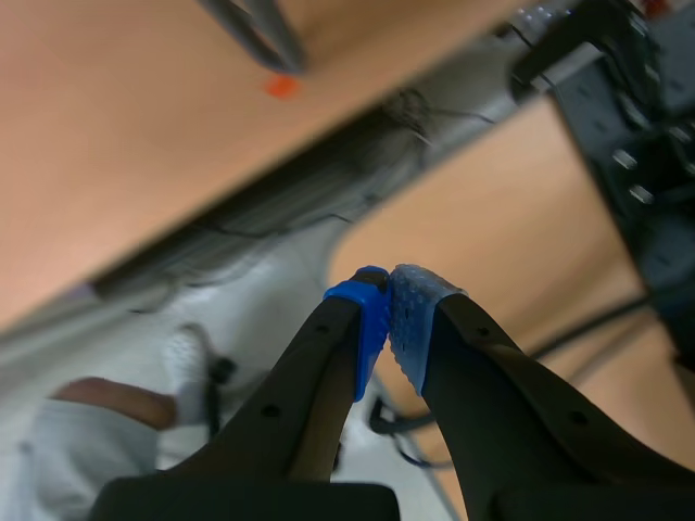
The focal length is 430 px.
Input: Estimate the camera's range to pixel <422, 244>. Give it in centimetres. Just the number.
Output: 37.0
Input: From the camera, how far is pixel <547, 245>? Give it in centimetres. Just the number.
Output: 35.9
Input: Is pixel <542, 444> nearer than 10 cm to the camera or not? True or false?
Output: true
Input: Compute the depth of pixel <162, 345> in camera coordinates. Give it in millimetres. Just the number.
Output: 1249
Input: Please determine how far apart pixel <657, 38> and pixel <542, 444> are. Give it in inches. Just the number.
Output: 15.0
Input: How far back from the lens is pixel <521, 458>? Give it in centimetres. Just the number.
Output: 7.1
